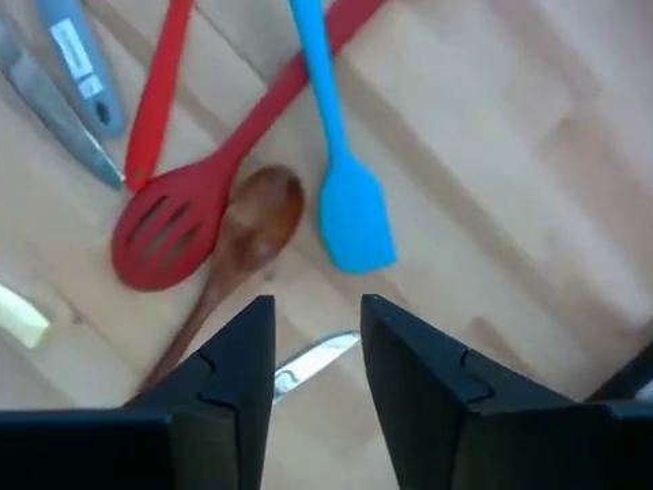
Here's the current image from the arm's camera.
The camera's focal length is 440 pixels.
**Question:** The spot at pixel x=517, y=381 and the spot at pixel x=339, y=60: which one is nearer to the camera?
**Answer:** The spot at pixel x=517, y=381 sits closer.

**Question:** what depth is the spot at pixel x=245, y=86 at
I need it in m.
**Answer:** The camera is 0.249 m from the spot at pixel x=245, y=86.

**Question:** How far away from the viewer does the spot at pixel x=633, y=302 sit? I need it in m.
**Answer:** 0.297 m from the camera.

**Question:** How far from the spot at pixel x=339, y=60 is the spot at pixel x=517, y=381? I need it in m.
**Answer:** ~0.224 m

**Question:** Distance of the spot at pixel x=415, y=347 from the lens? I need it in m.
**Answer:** I'd estimate 0.079 m.

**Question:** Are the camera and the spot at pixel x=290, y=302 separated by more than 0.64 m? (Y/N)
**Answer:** N

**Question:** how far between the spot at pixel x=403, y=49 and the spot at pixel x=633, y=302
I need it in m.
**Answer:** Just about 0.214 m.

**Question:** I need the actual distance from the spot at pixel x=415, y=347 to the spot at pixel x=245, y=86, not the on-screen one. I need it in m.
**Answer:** Estimated: 0.210 m.

